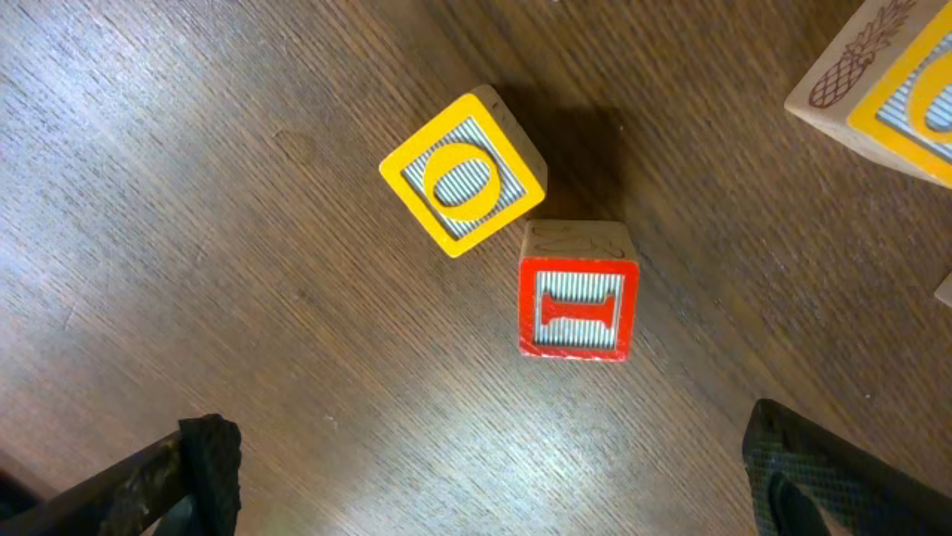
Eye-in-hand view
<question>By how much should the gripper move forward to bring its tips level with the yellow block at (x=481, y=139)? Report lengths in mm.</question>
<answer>Approximately 44 millimetres.</answer>
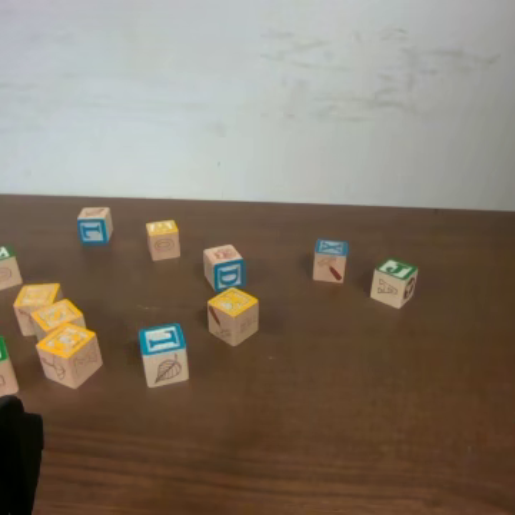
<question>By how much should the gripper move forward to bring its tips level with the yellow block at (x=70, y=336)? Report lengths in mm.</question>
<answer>Approximately 208 millimetres.</answer>
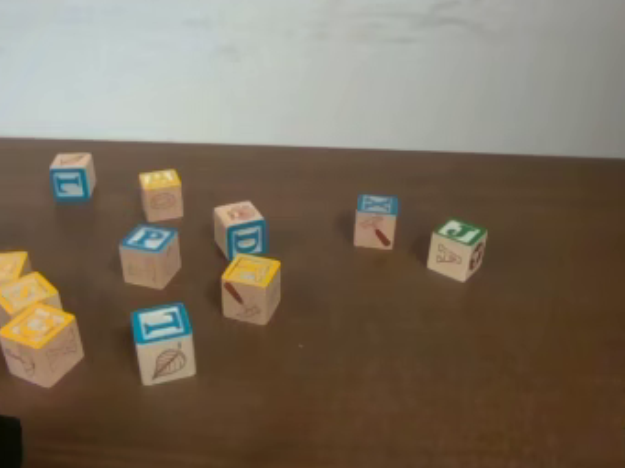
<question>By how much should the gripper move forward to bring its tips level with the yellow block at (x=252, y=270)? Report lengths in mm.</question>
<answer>Approximately 255 millimetres.</answer>
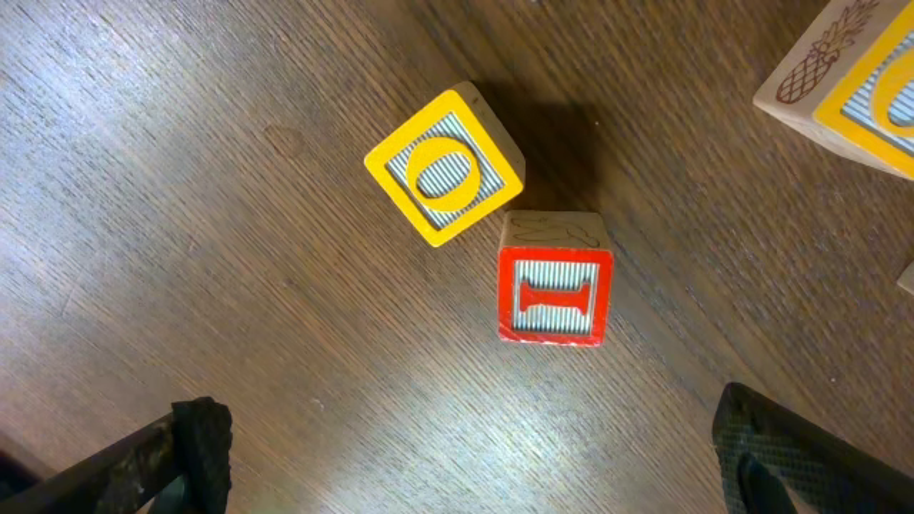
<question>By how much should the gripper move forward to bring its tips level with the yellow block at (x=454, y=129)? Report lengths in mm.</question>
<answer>Approximately 44 millimetres.</answer>
